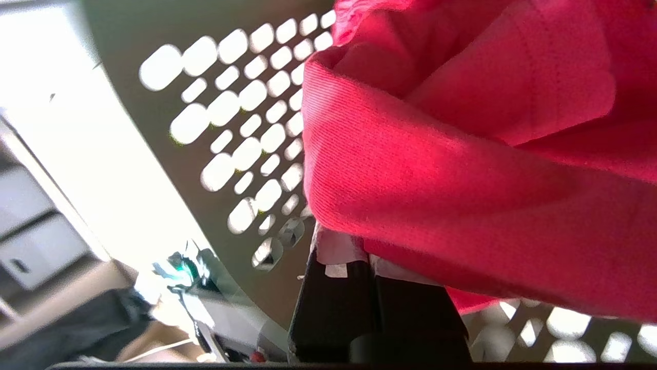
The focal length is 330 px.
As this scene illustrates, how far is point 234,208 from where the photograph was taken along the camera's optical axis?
0.895 ft

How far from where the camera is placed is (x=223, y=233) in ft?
0.872

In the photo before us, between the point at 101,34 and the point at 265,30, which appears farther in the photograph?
the point at 265,30

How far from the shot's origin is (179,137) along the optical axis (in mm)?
243

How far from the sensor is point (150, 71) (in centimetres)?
22.5

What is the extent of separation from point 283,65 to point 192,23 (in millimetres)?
86

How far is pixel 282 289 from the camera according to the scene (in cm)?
27.8

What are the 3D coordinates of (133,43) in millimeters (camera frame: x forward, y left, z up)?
(212, 125, 91)

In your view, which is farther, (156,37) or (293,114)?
(293,114)

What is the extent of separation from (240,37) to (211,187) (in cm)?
12.1

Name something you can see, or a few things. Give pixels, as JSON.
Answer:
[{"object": "red garment", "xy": [461, 170]}, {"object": "basket wall", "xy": [241, 128]}]

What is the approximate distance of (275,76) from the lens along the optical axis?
0.296 metres

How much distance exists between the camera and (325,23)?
1.076 feet

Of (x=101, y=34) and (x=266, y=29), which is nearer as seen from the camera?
(x=101, y=34)

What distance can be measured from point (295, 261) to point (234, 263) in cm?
5.2

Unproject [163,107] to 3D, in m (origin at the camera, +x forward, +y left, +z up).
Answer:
(0.235, 0.116, 0.055)

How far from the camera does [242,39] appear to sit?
267 mm

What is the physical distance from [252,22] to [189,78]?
0.072m
